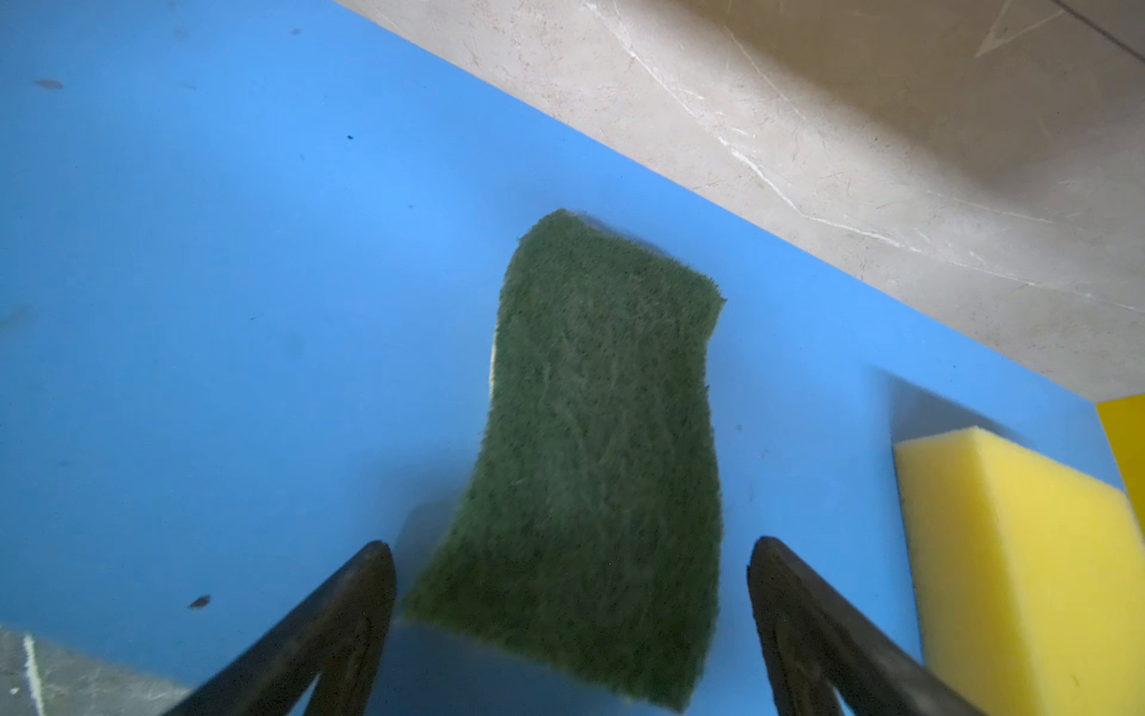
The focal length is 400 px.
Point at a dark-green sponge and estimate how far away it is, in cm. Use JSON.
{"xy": [574, 565], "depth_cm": 9.3}
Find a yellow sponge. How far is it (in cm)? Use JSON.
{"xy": [1023, 535], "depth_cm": 12.7}
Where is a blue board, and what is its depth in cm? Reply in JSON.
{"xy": [252, 272], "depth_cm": 11.7}
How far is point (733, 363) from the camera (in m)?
0.16
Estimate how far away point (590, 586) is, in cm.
9.2
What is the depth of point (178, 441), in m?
0.10
